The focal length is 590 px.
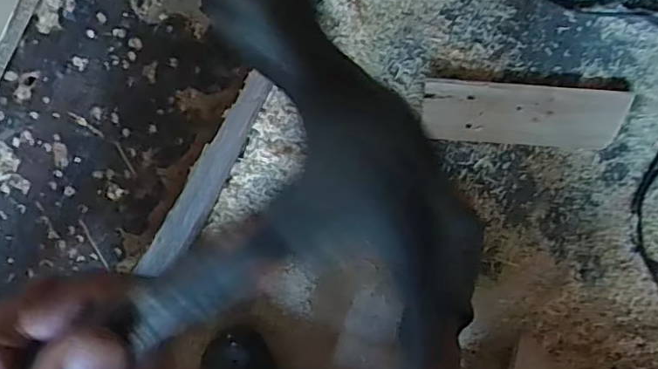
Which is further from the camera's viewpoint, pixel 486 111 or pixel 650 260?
pixel 650 260

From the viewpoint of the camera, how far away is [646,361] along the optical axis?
1.122m

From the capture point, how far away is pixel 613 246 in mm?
1152

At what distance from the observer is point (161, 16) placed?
0.890ft

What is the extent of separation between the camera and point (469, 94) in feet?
3.405

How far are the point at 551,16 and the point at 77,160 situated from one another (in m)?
0.990

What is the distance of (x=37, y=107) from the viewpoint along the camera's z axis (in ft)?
0.904

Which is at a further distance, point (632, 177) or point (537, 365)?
point (632, 177)

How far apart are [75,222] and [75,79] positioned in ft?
0.221

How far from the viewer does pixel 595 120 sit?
109.3 centimetres

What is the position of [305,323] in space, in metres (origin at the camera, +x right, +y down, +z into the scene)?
(-0.040, 0.242, 1.027)

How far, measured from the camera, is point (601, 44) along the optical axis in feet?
3.593

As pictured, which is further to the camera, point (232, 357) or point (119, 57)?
point (232, 357)

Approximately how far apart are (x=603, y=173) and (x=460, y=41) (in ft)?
1.244

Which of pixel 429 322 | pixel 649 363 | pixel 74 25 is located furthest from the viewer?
pixel 649 363

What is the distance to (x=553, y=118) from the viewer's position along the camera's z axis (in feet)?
3.500

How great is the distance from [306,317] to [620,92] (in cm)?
70.9

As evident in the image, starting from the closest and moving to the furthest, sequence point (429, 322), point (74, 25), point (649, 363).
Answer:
point (74, 25)
point (429, 322)
point (649, 363)

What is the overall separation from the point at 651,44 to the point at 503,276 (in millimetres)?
525

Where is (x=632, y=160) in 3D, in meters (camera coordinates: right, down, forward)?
(0.590, -0.046, 1.143)

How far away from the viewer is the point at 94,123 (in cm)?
27.7

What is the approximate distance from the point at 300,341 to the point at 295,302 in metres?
0.068

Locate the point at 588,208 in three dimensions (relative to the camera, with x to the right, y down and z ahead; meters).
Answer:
(0.502, 0.046, 1.135)
